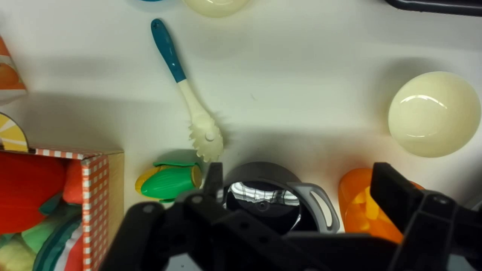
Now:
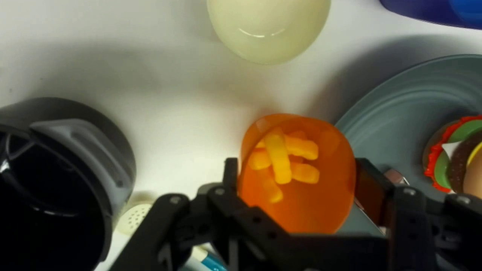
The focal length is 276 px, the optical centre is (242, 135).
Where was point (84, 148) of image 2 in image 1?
[314, 202]
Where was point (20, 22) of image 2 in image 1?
[257, 114]
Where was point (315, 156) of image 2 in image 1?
hidden
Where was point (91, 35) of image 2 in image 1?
[296, 124]
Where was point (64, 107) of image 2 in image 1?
[279, 170]
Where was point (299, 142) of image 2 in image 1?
hidden
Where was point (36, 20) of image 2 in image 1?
[266, 114]
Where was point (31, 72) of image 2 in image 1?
[254, 143]
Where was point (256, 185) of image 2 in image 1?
hidden
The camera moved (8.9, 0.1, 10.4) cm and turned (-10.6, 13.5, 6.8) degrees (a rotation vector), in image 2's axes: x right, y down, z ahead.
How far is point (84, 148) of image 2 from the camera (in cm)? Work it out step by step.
In image 1: (314, 202)
Lens distortion: small
Corrected for the turn = (314, 202) rotated by (10.6, -13.5, -6.8) degrees = (250, 144)
Shift in x = 250 − 84 = 166 px
Pixels from centre = 250 − 242 = 8 px
Depth = (focal length × move right − pixels from centre × move ahead) / shift = (276 × 8.9 − 8 × 10.4) / 166 = (2456.4 − 83.2) / 166 = 2373.2 / 166 = 14.3 cm
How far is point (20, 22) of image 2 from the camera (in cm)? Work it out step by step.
In image 1: (257, 114)
Lens distortion: small
Corrected for the turn = (257, 114) rotated by (10.6, -13.5, -6.8) degrees = (185, 63)
Shift in x = 185 − 20 = 165 px
Pixels from centre = 185 − 242 = -57 px
Depth = (focal length × move right − pixels from centre × move ahead) / shift = (276 × 8.9 − (-57) × 10.4) / 165 = (2456.4 − (-592.8)) / 165 = 3049.2 / 165 = 18.5 cm
